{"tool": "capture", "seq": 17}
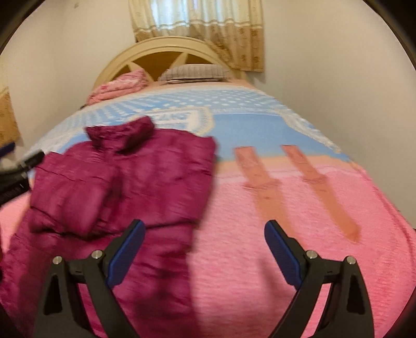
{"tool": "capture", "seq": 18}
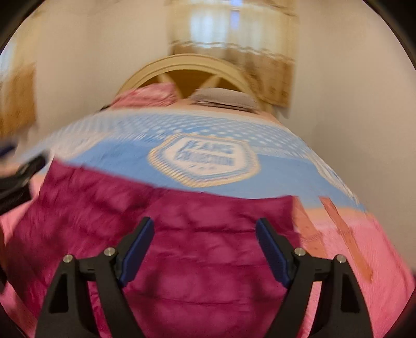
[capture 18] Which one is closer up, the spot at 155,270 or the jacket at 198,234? spot at 155,270
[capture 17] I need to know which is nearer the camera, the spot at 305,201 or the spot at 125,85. spot at 305,201
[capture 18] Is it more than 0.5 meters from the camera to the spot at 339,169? yes
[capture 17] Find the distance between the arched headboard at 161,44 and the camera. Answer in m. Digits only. 1.157
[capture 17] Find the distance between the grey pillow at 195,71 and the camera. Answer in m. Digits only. 1.164
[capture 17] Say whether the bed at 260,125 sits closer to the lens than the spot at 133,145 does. no
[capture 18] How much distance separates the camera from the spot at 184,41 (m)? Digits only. 1.228
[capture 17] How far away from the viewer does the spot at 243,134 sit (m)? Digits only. 0.391
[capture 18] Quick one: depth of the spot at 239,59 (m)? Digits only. 1.299
